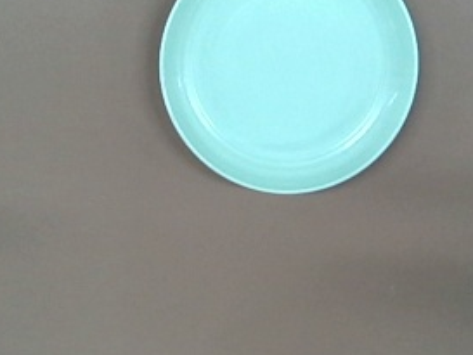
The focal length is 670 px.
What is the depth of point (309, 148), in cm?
54.9
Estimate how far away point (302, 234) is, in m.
0.572
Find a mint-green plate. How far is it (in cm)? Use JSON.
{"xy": [286, 59], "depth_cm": 53.3}
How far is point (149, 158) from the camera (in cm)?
55.6
